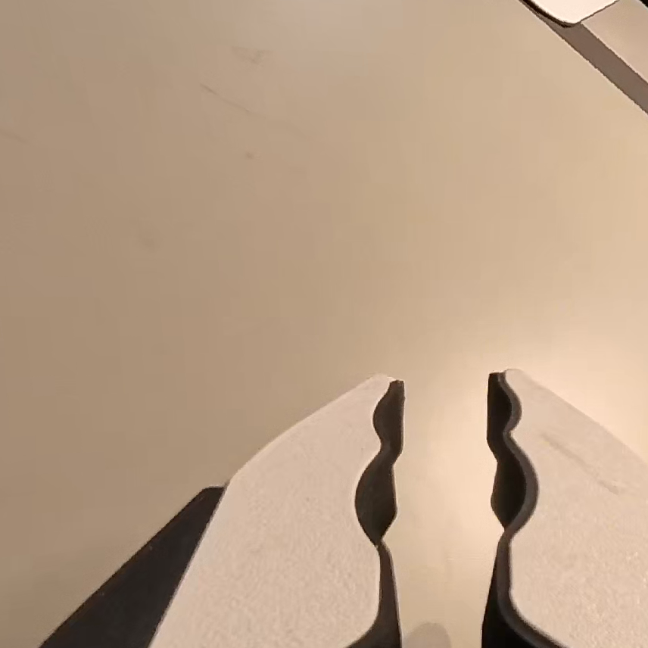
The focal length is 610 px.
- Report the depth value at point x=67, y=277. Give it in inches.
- 7.9 in
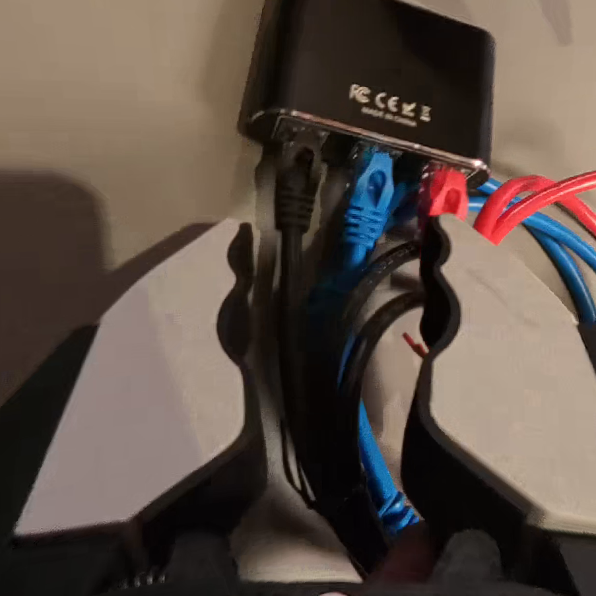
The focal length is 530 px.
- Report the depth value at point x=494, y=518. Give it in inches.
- 2.6 in
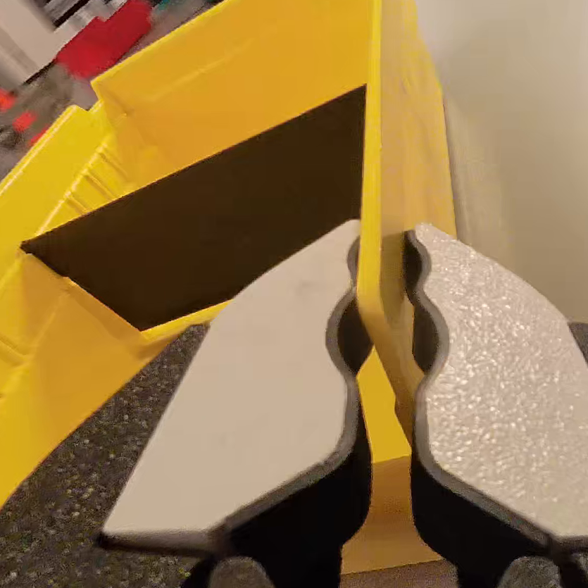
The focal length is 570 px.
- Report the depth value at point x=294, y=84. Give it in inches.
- 13.6 in
